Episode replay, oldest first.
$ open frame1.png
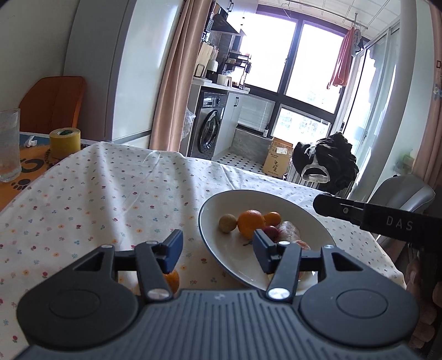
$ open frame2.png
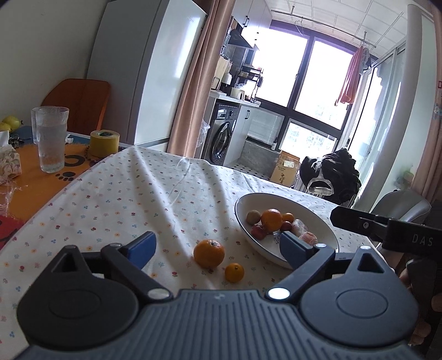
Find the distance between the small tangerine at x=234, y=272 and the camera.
It's about 23.8 centimetres away.
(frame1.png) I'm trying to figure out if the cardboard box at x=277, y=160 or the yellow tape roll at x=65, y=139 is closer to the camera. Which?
I'd say the yellow tape roll.
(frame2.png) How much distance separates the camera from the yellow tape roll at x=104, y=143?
Depth: 43.5 centimetres.
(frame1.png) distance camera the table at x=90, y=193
I'd say 28.1 centimetres.
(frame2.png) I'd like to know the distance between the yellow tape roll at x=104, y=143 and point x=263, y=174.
About 260.6 centimetres.
